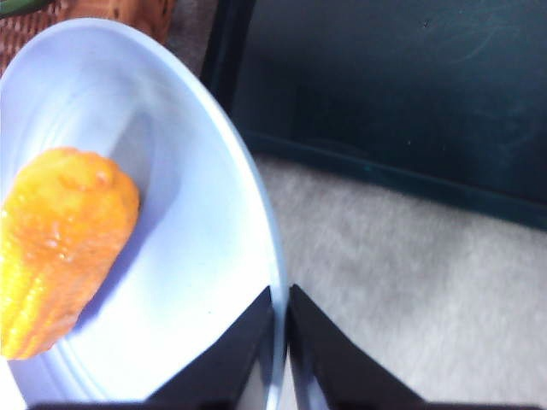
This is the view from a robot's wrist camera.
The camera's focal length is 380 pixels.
What distance separates point column 333, row 37 from the camera? In m, please. Return JSON.

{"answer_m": 0.219}

Is the camera closer to point column 119, row 46 than to point column 242, row 38? Return JSON.

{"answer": true}

Which has the larger depth value, point column 368, row 66 or point column 334, row 347? Return JSON.

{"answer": "point column 368, row 66"}

Distance of point column 242, row 38 relative to point column 420, row 368? In m, please. Return JSON.

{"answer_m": 0.220}

Does point column 420, row 368 lie farther from the camera than point column 28, row 73? Return JSON.

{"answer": true}

Could you tell me how far apart point column 333, row 37 and point column 119, row 46 really are? In m, please. Return JSON.

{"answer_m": 0.131}

